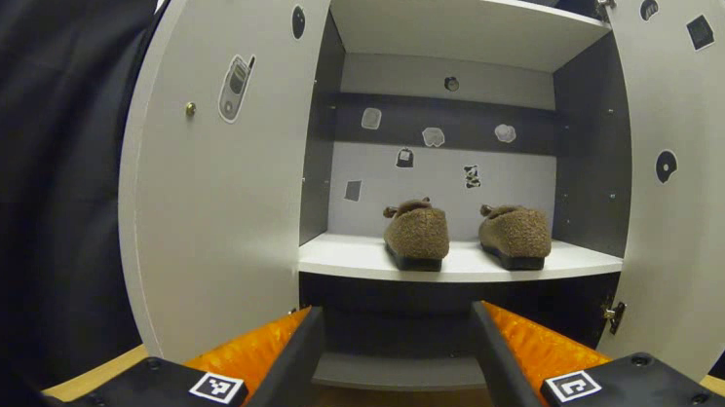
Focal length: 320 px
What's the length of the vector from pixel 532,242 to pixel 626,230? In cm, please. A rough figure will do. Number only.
19
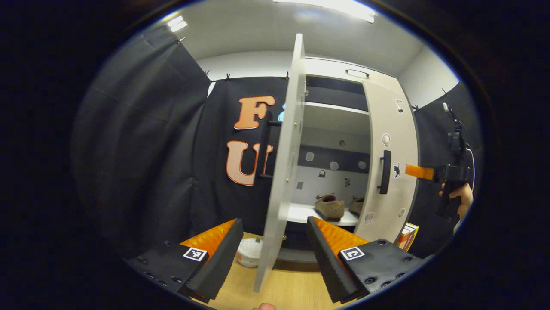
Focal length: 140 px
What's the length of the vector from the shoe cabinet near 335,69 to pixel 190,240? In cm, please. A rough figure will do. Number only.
70
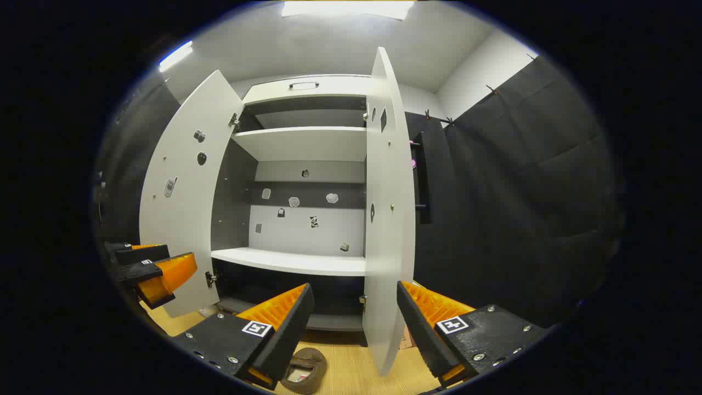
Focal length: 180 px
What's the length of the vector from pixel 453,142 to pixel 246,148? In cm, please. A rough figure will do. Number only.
122
